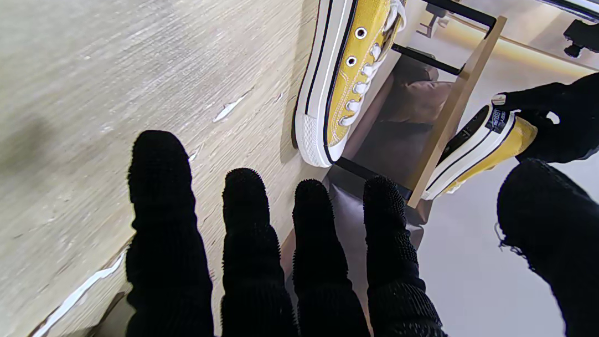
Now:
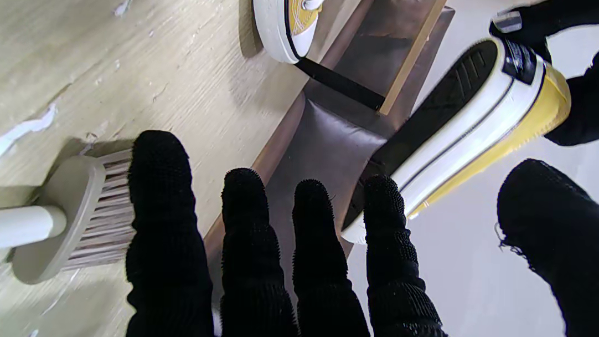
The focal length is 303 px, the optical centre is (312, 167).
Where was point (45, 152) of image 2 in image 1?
[107, 293]
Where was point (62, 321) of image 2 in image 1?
out of view
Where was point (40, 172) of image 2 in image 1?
[100, 312]
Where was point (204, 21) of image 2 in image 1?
[253, 145]
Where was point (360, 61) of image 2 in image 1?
[382, 146]
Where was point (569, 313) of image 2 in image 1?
on the gripper
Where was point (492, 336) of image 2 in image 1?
out of view
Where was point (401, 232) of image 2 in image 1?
on the gripper
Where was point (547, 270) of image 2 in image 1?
on the gripper
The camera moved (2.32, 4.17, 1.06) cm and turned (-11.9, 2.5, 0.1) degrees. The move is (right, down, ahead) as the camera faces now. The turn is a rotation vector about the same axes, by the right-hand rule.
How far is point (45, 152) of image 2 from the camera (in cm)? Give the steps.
In image 1: (107, 293)
Lens distortion: small
Corrected for the turn = (107, 293) rotated by (11.9, -2.5, -0.1) degrees = (101, 227)
Shift in y = 227 - 152 = 75 px
Pixels from centre = 227 - 167 = 60 px
Depth = (focal length * move down - pixels from centre * move ahead) / shift = (303 * 4.17 - 60 * 1.06) / 75 = (1263.51 - 63.6) / 75 = 1199.91 / 75 = 16.0 cm
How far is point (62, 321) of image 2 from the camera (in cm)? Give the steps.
In image 1: out of view, so can't triangulate
Estimated depth: about 24.1 cm
